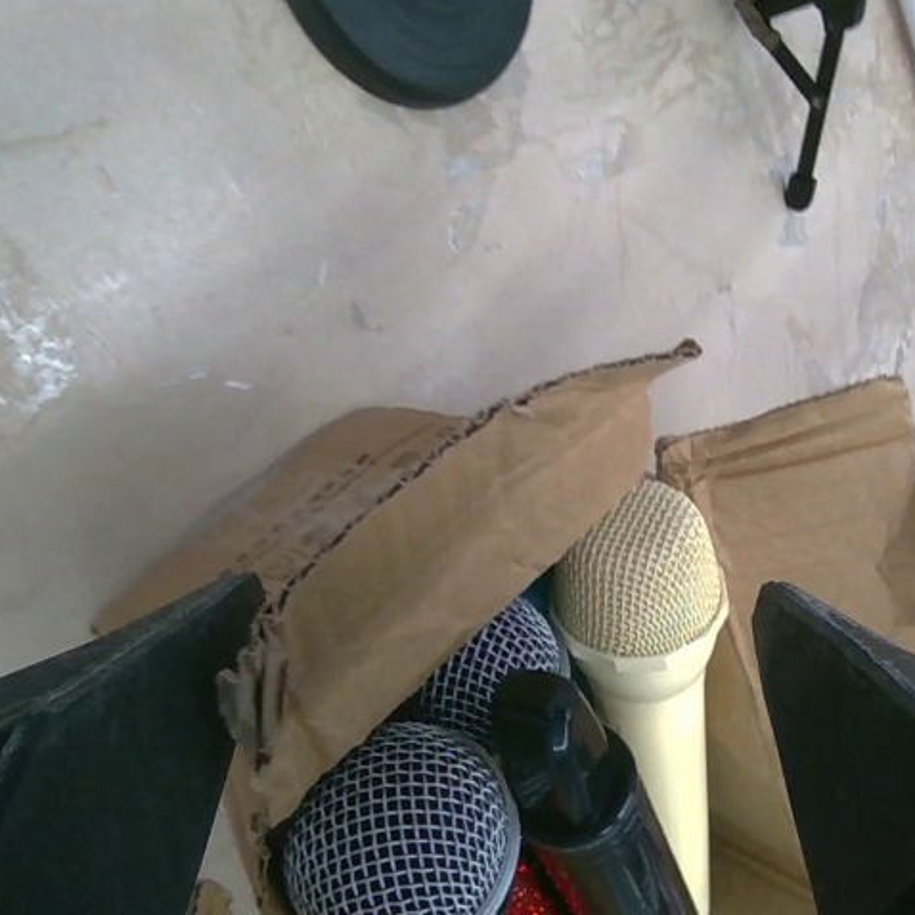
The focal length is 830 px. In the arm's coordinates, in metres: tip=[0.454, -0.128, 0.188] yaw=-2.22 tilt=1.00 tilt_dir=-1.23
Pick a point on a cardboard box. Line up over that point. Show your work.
Cardboard box: at (404, 521)
Spot straight below the gripper: (465, 583)
Gap right in the image ≈ -0.011 m
Gap up in the image ≈ 0.013 m
Image right, in the arm's axes = (cos(yaw), sin(yaw)) = (cos(-2.22), sin(-2.22)) = (-0.605, -0.797)
Image up, in the arm's axes = (-sin(yaw), cos(yaw)) = (0.797, -0.605)
Move = gap right · image right + gap up · image up = -0.011 · (-0.605, -0.797) + 0.013 · (0.797, -0.605) = (0.017, 0.001) m
Goal = tip + move = (0.454, -0.128) + (0.017, 0.001) = (0.471, -0.127) m
Length of the move = √(0.017² + 0.001²) = 0.017 m
Already lined up (within 0.02 m)? 0.017 < 0.02, so yes
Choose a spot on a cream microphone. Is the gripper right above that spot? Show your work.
Cream microphone: at (642, 607)
Spot straight below the gripper: (465, 583)
Gap right in the image ≈ 0.062 m
Gap up in the image ≈ -0.016 m
Image right, in the arm's axes = (cos(yaw), sin(yaw)) = (cos(-2.22), sin(-2.22)) = (-0.605, -0.797)
Image up, in the arm's axes = (-sin(yaw), cos(yaw)) = (0.797, -0.605)
Move = gap right · image right + gap up · image up = 0.062 · (-0.605, -0.797) + (-0.016) · (0.797, -0.605) = (-0.050, -0.040) m
Goal = tip + move = (0.454, -0.128) + (-0.050, -0.040) = (0.404, -0.168) m
Length of the move = √((-0.050)² + (-0.040)²) = 0.064 m
Lined up (within 0.02 m)? 0.064 ≥ 0.02, so no
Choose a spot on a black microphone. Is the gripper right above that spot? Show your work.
Black microphone: at (590, 827)
Spot straight below the gripper: (465, 583)
Gap right in the image ≈ 0.040 m
Gap up in the image ≈ -0.064 m
Image right, in the arm's axes = (cos(yaw), sin(yaw)) = (cos(-2.22), sin(-2.22)) = (-0.605, -0.797)
Image up, in the arm's axes = (-sin(yaw), cos(yaw)) = (0.797, -0.605)
Move = gap right · image right + gap up · image up = 0.040 · (-0.605, -0.797) + (-0.064) · (0.797, -0.605) = (-0.075, 0.007) m
Goal = tip + move = (0.454, -0.128) + (-0.075, 0.007) = (0.379, -0.121) m
Length of the move = √((-0.075)² + 0.007²) = 0.075 m
Lined up (within 0.02 m)? 0.075 ≥ 0.02, so no
